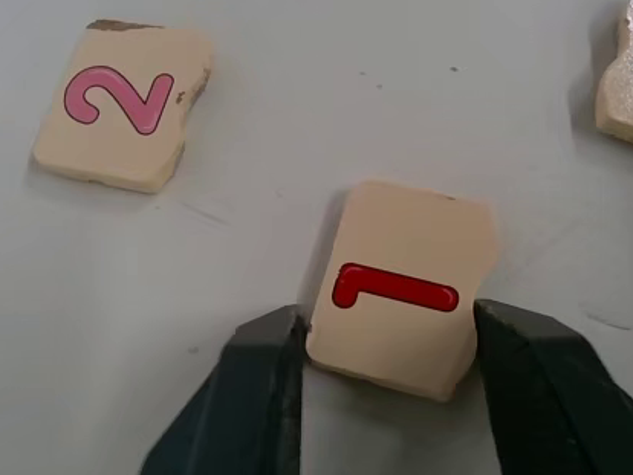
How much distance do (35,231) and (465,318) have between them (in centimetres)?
7.9

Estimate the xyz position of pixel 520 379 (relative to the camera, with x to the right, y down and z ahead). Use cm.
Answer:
(2.6, 1.8, 7.6)

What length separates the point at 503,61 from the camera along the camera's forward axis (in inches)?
4.71

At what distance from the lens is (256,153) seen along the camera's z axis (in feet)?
0.38

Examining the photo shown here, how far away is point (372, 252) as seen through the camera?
102 mm

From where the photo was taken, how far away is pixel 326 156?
114 mm

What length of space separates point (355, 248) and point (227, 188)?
0.03 meters

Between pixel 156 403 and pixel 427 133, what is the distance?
0.226ft

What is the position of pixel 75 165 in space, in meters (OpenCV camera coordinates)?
(-0.045, -0.013, 0.115)

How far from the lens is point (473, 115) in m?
0.12

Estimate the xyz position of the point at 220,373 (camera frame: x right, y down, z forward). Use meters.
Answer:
(-0.012, 0.016, 0.072)

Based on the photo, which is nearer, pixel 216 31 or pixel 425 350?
pixel 425 350

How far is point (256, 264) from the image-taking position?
4.22 inches

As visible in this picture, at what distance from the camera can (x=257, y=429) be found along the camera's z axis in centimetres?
6.3

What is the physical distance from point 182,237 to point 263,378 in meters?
0.05

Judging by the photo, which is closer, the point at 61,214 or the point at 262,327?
the point at 262,327

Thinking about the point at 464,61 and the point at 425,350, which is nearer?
the point at 425,350

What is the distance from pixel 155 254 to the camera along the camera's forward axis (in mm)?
109

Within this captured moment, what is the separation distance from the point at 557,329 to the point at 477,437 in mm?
26

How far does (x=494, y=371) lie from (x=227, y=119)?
0.07m

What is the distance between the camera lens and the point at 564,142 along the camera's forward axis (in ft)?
0.37
